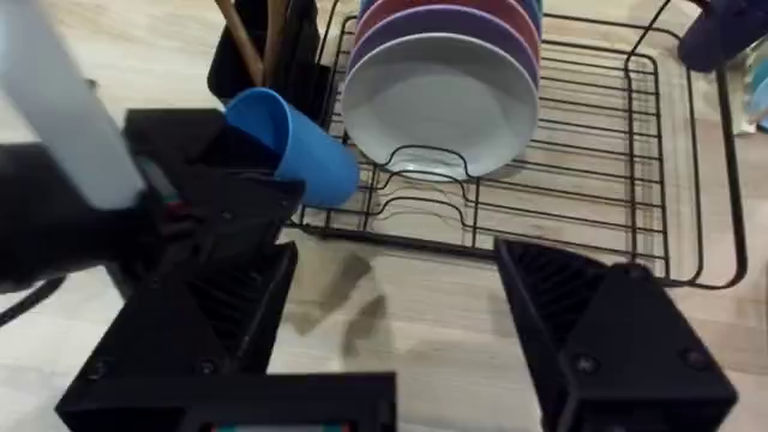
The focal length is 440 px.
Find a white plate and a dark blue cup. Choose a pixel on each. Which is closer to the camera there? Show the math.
White plate: at (444, 101), depth ≈ 39.4 cm
Dark blue cup: at (720, 30), depth ≈ 45.6 cm
Comparison: 39.4 < 45.6
Answer: white plate
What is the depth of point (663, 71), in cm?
51.4
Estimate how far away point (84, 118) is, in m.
0.14
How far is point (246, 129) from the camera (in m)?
0.32
